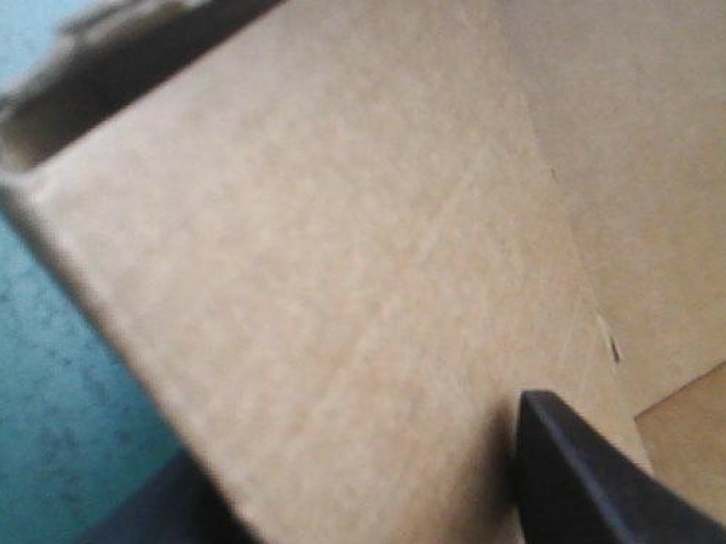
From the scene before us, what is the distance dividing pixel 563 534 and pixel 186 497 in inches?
1.92

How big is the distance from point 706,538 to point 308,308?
5.0 centimetres

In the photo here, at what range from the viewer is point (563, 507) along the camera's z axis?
0.309ft

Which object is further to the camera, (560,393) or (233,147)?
(560,393)

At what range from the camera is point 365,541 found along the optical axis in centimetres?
8.9

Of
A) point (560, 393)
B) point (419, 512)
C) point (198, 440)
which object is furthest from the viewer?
point (560, 393)

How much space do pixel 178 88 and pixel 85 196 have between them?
0.054ft

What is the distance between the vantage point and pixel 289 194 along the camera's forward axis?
86 millimetres

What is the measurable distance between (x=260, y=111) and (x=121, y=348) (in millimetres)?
33

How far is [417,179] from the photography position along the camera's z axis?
0.11m

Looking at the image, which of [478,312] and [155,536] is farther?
[478,312]

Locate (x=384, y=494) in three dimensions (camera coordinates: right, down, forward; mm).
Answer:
(3, 29, 93)

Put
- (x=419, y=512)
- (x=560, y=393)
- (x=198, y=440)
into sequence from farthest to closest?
(x=560, y=393) > (x=419, y=512) > (x=198, y=440)

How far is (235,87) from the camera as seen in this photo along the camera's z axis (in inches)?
3.16

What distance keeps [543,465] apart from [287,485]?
0.135 feet

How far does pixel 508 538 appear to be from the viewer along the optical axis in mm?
121

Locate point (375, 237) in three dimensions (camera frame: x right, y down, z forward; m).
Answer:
(0.002, -0.005, 0.100)

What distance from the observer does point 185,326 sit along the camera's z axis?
7.0cm

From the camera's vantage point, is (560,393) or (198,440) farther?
(560,393)

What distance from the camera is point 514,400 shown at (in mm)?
131

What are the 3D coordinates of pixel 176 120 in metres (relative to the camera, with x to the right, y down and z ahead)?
(-0.019, -0.015, 0.073)

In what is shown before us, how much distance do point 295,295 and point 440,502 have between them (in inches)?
1.64

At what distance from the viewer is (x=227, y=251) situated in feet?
0.25
